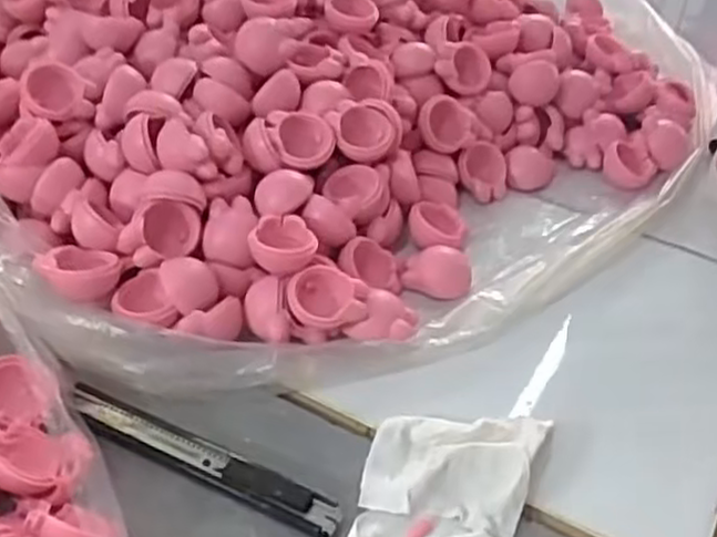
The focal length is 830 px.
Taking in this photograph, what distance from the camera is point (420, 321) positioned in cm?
37.1

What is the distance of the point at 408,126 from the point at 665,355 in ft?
0.580

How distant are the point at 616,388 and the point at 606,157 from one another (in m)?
0.163

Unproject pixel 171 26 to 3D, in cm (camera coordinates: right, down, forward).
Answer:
(-9.9, -12.9, 45.1)

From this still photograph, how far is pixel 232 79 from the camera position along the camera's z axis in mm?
419

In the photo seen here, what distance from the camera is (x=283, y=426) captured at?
347mm

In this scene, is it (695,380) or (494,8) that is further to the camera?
(494,8)

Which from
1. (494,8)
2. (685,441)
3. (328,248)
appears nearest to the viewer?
(685,441)

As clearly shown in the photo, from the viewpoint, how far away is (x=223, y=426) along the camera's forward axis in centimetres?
34.0

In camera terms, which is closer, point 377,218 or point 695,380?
point 695,380

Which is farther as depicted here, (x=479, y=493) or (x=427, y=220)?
(x=427, y=220)

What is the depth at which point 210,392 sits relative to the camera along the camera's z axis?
1.134ft

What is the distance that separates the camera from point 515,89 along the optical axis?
48.0 cm

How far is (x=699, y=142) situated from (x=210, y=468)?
1.173 ft

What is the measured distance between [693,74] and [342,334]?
0.317 meters

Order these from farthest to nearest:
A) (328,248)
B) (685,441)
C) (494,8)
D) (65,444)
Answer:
(494,8) → (328,248) → (685,441) → (65,444)

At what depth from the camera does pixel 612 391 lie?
359mm

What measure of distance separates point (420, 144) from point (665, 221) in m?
0.138

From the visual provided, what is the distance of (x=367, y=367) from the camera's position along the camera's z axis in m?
0.359

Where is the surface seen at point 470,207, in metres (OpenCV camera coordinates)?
(0.061, -0.033, 0.449)

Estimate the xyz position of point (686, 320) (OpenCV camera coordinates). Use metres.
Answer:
(0.158, 0.025, 0.393)

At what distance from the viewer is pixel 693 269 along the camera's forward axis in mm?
422

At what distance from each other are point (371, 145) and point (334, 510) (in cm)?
18.9
